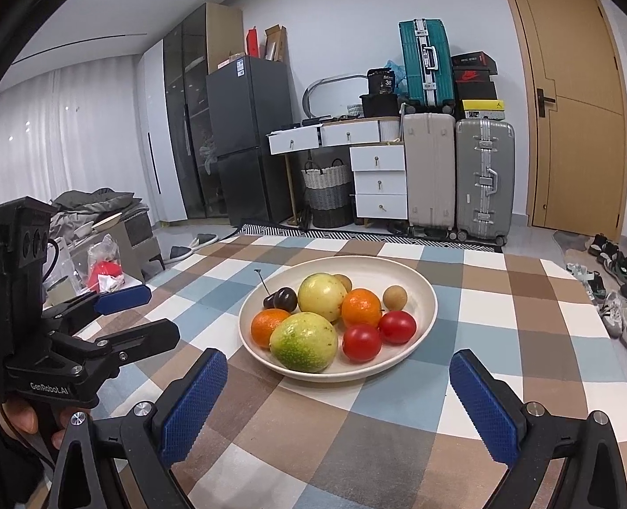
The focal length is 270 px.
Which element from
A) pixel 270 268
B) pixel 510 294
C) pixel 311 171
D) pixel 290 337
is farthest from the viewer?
pixel 311 171

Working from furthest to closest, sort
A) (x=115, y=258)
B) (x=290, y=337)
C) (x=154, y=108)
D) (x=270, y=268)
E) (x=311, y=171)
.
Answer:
1. (x=154, y=108)
2. (x=311, y=171)
3. (x=115, y=258)
4. (x=270, y=268)
5. (x=290, y=337)

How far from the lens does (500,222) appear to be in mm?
1420

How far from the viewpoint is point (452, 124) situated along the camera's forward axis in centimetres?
137.4

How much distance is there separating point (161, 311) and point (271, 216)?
78.37 inches

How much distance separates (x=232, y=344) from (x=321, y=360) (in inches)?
5.06

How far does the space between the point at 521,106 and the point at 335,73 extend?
1627 mm

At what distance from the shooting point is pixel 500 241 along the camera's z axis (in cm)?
147.1

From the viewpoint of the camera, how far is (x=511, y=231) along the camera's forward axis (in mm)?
1685

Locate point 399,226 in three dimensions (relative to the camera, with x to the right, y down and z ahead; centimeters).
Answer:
(61.8, -20.9, 188.4)

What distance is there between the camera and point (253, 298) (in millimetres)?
320

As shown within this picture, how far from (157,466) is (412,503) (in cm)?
15.9

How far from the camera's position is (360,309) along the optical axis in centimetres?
24.9

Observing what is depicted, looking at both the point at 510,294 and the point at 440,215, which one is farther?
the point at 440,215

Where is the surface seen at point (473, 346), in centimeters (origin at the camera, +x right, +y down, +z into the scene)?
(15.6, 8.9, 22.0)

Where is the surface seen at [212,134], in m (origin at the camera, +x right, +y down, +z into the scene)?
(-1.064, -1.245, 2.470)

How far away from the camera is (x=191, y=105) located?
2.472 m

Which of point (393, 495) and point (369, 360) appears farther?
point (369, 360)

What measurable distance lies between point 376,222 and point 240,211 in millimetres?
1273

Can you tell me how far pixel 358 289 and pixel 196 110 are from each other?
9.993 feet

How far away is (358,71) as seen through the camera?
196.0 centimetres

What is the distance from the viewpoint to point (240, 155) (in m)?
2.228

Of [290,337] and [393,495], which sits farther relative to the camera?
[290,337]
